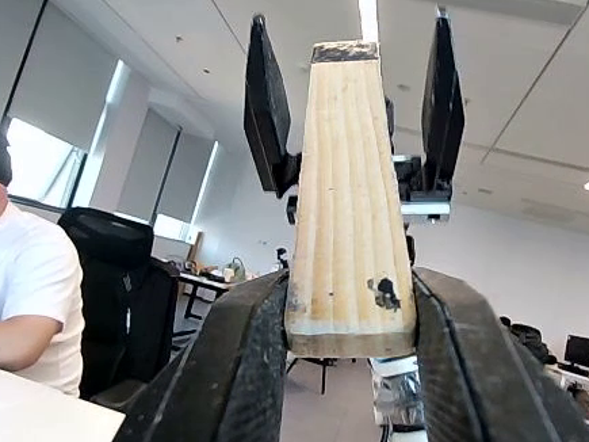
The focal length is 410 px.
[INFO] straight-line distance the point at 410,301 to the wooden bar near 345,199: 1.3 in
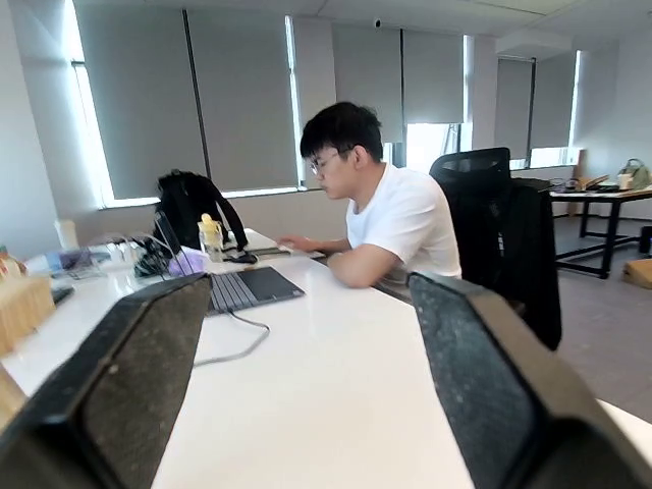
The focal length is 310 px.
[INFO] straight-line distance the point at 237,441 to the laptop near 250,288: 19.7 in
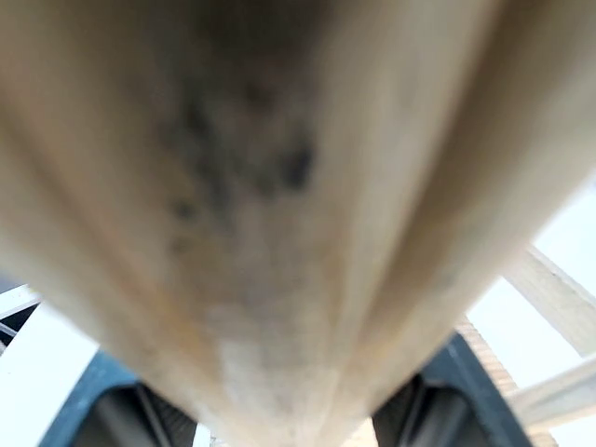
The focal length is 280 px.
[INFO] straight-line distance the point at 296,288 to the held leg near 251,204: 0.7 in
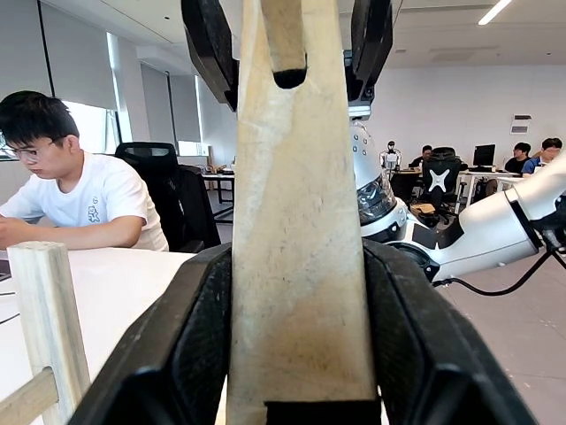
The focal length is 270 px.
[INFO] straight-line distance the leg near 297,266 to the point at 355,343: 1.0 in
